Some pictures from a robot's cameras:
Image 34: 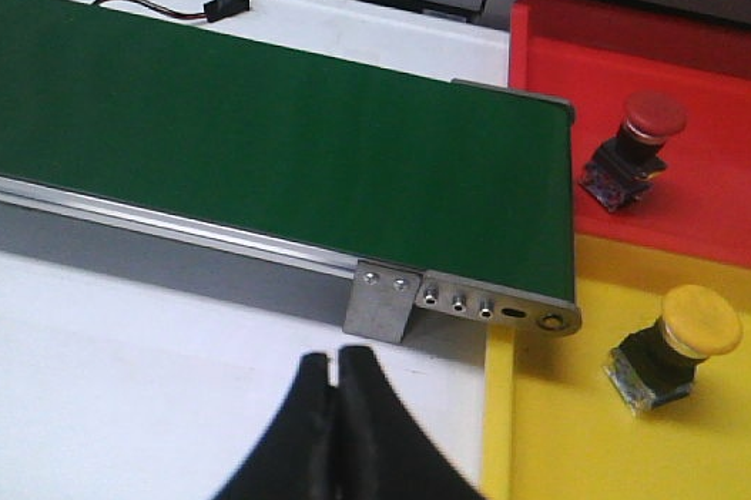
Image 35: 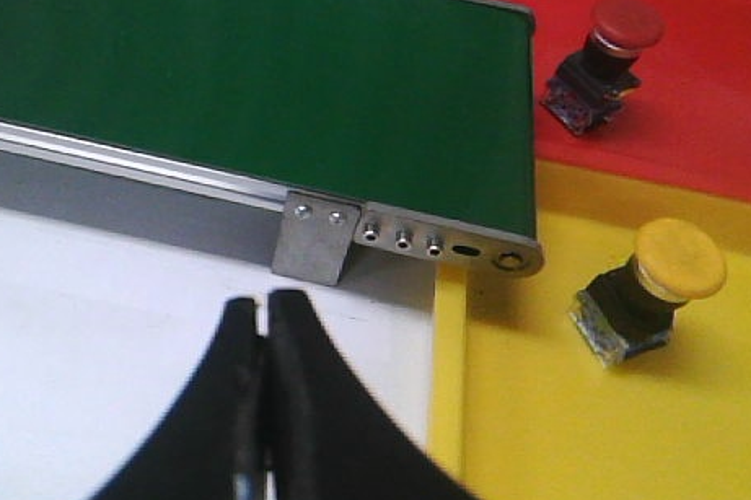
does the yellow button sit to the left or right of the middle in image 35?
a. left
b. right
b.
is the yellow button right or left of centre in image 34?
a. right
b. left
a.
